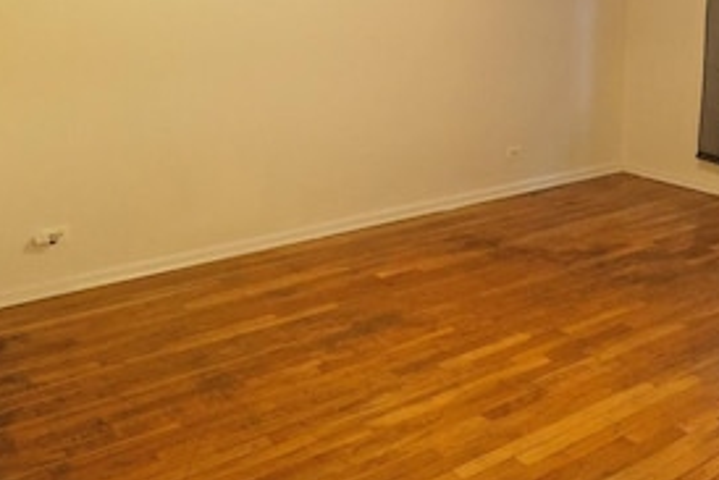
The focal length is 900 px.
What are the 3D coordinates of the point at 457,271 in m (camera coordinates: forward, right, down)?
(4.60, 0.50, 0.15)

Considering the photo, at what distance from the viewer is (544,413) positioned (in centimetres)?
317

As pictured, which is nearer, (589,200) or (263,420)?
(263,420)

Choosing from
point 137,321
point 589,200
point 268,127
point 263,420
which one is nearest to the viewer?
point 263,420

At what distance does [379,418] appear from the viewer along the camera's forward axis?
3146 mm

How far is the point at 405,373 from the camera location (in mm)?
3478

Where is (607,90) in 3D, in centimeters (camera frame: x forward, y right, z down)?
(639, 178, -108)

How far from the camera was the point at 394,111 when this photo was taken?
17.4ft

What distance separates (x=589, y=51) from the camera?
6194 mm

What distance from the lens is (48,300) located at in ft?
13.8

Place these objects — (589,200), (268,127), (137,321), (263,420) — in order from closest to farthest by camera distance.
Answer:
(263,420) < (137,321) < (268,127) < (589,200)

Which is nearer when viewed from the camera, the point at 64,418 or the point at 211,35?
the point at 64,418

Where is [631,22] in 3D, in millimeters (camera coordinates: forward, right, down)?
(6334, 1937, -1558)

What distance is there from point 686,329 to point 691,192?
2.48 m

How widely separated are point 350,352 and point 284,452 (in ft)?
2.58

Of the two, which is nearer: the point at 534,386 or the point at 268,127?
the point at 534,386

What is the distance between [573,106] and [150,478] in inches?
171

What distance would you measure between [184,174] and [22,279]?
931mm

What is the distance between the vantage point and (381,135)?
5290 mm

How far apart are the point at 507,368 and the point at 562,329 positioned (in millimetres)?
478

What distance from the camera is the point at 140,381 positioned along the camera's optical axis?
135 inches

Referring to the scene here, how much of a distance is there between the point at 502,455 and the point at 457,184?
3.03 metres

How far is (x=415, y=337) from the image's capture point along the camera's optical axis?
3.82m
